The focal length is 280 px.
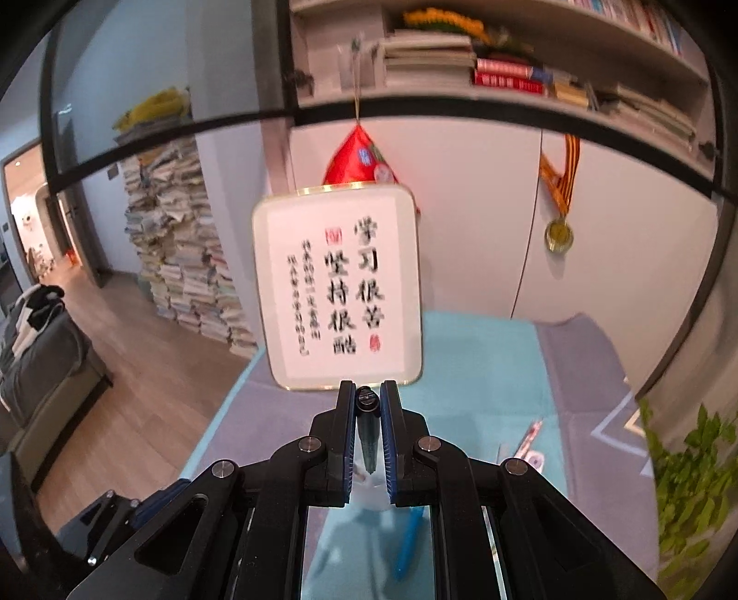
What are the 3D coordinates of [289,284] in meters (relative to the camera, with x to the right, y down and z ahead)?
(-0.089, -0.036, 0.322)

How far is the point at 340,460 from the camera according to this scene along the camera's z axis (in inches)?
3.00

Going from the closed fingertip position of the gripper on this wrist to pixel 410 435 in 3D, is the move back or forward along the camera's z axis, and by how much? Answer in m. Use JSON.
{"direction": "back", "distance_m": 0.042}

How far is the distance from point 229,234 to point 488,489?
77.5 centimetres

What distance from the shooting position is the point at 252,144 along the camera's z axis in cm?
49.2

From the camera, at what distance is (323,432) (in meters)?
0.091

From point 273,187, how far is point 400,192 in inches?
15.09

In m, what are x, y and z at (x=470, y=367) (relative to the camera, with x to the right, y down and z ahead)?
(0.140, 0.070, 0.363)

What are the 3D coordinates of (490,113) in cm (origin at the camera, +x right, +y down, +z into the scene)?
(22.6, -36.9, 38.8)

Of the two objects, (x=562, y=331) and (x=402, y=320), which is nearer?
(x=402, y=320)

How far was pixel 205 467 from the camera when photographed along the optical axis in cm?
26.1

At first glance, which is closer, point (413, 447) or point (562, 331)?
point (413, 447)

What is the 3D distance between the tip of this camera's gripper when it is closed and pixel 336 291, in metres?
0.207

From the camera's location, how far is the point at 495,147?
1.348 ft

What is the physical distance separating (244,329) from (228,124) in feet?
2.738

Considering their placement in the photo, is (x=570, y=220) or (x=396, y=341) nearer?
(x=396, y=341)

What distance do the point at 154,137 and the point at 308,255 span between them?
0.986 ft

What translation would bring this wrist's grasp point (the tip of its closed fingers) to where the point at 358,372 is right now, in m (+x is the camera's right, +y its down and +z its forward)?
(-0.011, 0.033, 0.216)

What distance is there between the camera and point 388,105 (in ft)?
1.453

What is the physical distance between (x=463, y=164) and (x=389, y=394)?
49.5cm

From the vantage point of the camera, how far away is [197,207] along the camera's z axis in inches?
30.48

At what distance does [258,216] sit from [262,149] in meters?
0.314

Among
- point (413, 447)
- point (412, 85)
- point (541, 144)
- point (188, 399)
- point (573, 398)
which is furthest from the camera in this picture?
point (188, 399)

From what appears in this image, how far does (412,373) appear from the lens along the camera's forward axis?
346 mm

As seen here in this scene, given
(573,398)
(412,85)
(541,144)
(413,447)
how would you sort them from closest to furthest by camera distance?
(413,447)
(573,398)
(541,144)
(412,85)

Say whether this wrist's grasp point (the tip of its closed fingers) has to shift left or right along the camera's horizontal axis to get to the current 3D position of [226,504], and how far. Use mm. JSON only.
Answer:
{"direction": "left", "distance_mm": 37}

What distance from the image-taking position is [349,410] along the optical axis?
10.1 cm
